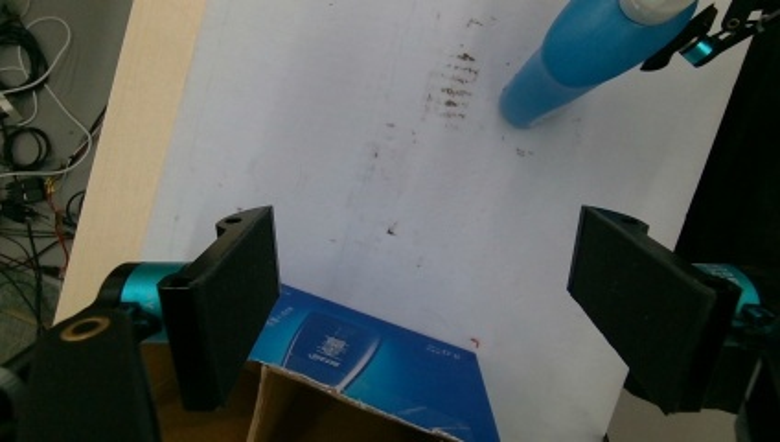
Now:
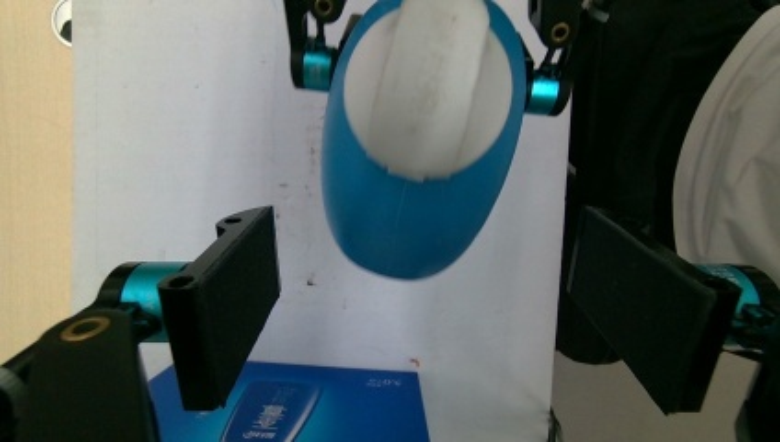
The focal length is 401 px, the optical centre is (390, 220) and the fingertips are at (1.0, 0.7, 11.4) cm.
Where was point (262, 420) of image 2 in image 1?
[325, 348]
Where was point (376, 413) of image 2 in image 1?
[437, 377]
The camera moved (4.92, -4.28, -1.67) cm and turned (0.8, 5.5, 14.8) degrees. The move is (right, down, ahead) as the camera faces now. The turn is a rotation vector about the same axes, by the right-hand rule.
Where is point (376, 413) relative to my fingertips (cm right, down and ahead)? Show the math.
Match in image 1: (437, 377)
Lens distortion: small
Corrected for the turn = (437, 377) rotated by (-0.8, -5.5, -14.8) degrees = (438, 369)
Parallax in x = 438 - 376 = 62 px
Pixels from centre = 438 - 390 = 48 px
Depth = (focal length * move right - pixels from centre * move ahead) / parallax = (401 * 4.92 - 48 * (-1.67)) / 62 = (1972.92 - (-80.16)) / 62 = 2053.08 / 62 = 33.1 cm
Right of the camera = (x - centre x) * depth / focal length = (376 - 390) * 33.1 / 401 = -1.2 cm
Down from the camera = (y - centre y) * depth / focal length = (413 - 220) * 33.1 / 401 = 15.9 cm
From the fingertips = (right, down, depth) - fingertips = (-1.2, 15.9, 33.1) - (1.0, 0.7, 11.4) = (-2.2, 15.2, 21.7) cm
Between the fingers? no
